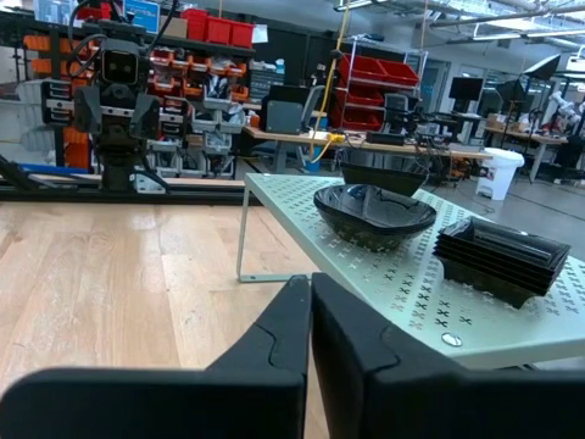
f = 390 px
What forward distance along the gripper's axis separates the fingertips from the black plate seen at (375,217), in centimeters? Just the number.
17
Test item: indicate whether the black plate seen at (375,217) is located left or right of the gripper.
right
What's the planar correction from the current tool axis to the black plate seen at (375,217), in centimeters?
7 to the right, 4 down
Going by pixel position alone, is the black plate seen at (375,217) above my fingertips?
yes
